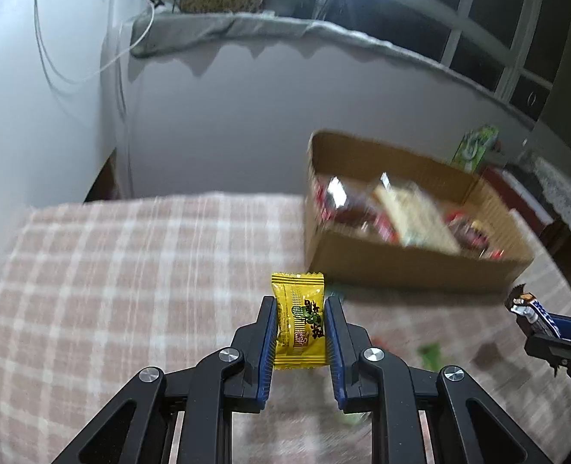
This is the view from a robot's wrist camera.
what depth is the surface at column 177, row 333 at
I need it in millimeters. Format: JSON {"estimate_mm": 168}
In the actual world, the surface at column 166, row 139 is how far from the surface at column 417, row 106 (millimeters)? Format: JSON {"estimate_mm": 715}
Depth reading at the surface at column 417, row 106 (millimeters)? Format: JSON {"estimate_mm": 660}
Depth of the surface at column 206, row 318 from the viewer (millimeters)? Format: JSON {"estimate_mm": 181}
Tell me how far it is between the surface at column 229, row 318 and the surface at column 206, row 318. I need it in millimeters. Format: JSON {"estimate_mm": 17}
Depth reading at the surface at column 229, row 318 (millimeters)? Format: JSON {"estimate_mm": 184}
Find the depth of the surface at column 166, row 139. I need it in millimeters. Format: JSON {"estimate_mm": 605}
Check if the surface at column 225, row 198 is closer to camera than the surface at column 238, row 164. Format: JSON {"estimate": true}
